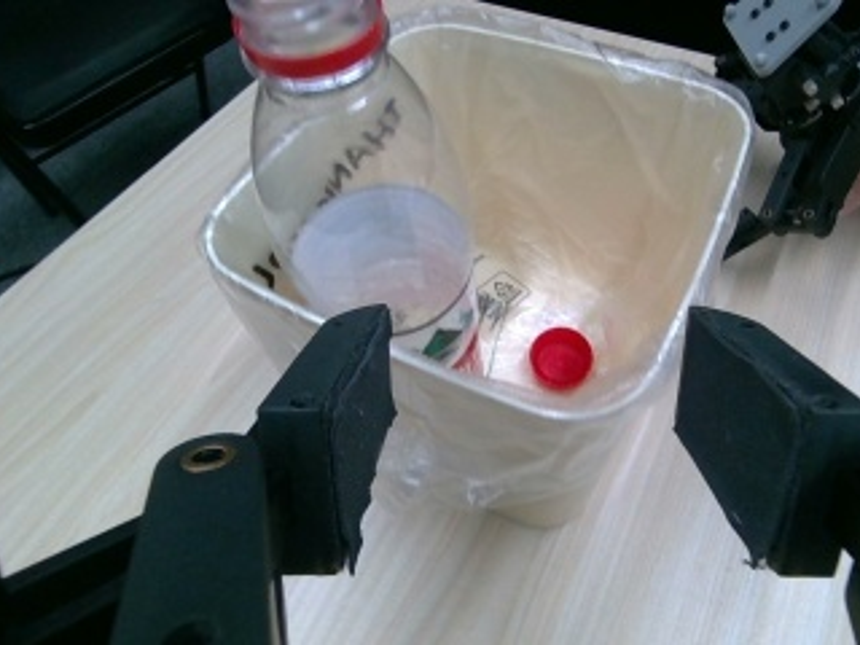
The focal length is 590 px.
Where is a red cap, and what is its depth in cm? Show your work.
Pixel: (563, 356)
Endpoints: (536, 336), (584, 384)
Size in pixels = sqrt((584 - 536)^2 + (384 - 336)^2) = 68 px
Actual size: about 3.5 cm
Distance = focal length * actual size / size in pixels = 590 * 3.5 / 68 = 30.4 cm
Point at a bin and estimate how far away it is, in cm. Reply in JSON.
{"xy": [485, 404], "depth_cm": 15.9}
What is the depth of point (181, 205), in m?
0.413
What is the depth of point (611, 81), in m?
0.240
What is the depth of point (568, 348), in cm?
31.0
